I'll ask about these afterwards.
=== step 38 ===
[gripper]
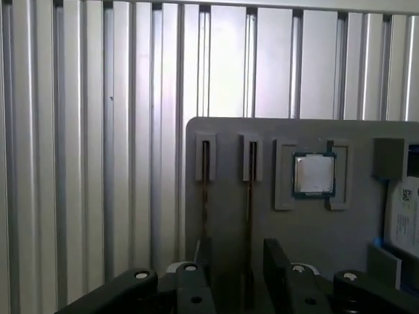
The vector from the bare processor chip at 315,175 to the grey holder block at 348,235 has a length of 67 mm.
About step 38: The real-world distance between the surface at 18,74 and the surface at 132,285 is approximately 224 mm.
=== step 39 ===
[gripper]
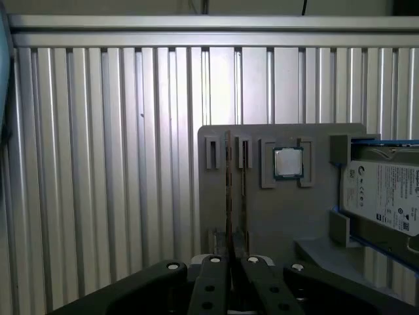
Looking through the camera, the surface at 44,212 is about 312 mm away.
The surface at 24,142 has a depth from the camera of 303 mm.
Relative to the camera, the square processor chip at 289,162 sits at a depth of 299 mm.
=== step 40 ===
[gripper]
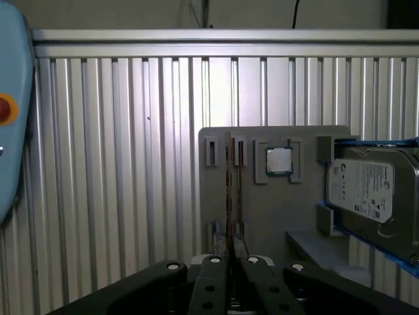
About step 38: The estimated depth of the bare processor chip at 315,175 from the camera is 230 mm.
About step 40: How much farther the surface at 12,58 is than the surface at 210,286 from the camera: 212 mm.
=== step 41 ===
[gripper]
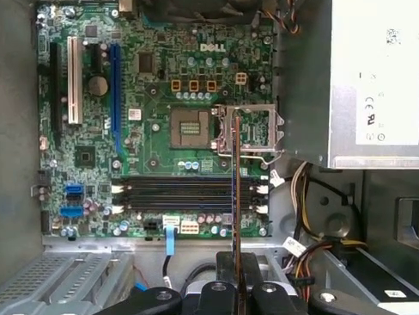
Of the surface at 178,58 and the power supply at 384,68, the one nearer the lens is the power supply at 384,68.
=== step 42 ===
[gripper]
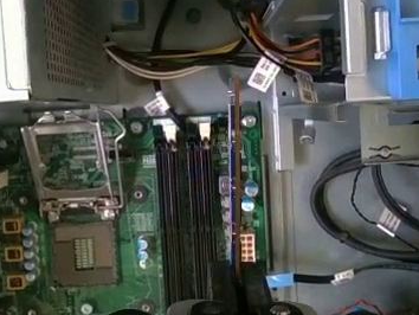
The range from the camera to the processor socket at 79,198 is 297 mm.
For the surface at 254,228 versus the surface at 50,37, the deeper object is the surface at 254,228.
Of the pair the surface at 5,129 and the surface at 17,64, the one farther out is the surface at 5,129.
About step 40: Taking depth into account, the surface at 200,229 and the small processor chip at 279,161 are 141 mm apart.
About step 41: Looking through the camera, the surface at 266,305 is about 103 mm away.
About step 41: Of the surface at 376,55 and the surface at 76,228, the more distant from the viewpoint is the surface at 76,228.
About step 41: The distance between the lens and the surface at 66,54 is 351 mm.
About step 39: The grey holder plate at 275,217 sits 314 mm from the camera.
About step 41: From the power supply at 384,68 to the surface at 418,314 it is 169 mm.
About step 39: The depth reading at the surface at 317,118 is 320 mm.
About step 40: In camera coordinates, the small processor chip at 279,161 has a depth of 336 mm.
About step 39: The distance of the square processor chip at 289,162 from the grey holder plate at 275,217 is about 69 mm.
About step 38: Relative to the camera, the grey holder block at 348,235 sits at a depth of 245 mm.
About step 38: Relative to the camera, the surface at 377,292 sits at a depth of 95 mm.
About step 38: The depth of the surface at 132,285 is 96 mm.
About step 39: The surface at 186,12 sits 312 mm from the camera.
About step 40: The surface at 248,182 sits 346 mm from the camera.
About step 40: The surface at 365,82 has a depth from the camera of 356 mm.
